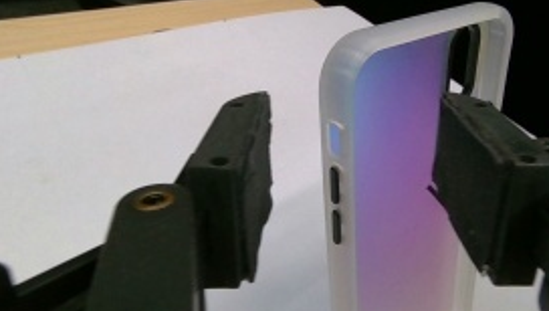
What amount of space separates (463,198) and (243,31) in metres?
0.426

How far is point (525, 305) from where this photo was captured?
0.291m

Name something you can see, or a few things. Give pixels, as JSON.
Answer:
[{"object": "case", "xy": [404, 190]}]

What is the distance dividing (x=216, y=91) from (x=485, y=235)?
33.9cm

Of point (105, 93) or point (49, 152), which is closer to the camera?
point (49, 152)

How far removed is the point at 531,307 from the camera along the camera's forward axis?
0.290m

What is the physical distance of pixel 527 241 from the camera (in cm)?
7.7

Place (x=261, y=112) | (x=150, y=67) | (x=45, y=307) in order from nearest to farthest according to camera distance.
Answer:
(x=45, y=307) → (x=261, y=112) → (x=150, y=67)

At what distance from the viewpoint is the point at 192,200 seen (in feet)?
0.259

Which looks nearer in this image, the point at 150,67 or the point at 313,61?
the point at 150,67

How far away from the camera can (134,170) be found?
1.049 feet

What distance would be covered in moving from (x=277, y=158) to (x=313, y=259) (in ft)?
0.305

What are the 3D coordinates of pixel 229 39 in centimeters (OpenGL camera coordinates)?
(-4.7, 12.4, -46.8)

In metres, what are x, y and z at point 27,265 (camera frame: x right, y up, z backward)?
(-0.134, -0.059, -0.260)

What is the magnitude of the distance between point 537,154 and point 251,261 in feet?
0.188

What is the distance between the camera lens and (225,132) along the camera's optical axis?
0.092m

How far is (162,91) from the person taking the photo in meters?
0.388

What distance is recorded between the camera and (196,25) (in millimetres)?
475
